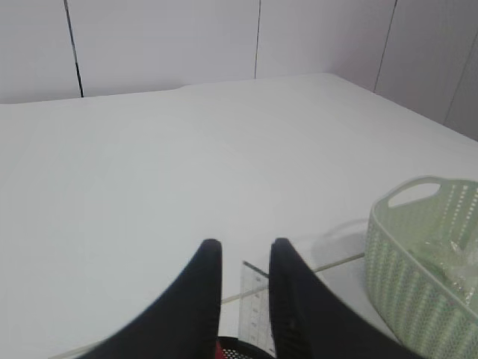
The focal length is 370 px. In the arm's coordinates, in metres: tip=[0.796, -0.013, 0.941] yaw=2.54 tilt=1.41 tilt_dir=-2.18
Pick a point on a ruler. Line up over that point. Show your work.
Ruler: at (255, 313)
Spot straight below the gripper: below the picture
Gap right in the picture ≈ 0.009 m
Gap up in the picture ≈ 0.028 m
Picture right, in the arm's axes = (cos(yaw), sin(yaw)) = (cos(2.54), sin(2.54)) = (-0.824, 0.566)
Picture up, in the arm's axes = (-sin(yaw), cos(yaw)) = (-0.566, -0.824)
Move = gap right × picture right + gap up × picture up = 0.009 × (-0.824, 0.566) + 0.028 × (-0.566, -0.824) = (-0.023, -0.018) m
Target = tip + move = (0.796, -0.013) + (-0.023, -0.018) = (0.773, -0.031) m
Distance to move = √((-0.023)² + (-0.018)²) = 0.029 m
Already lined up (within 0.02 m)? 0.029 ≥ 0.02, so no
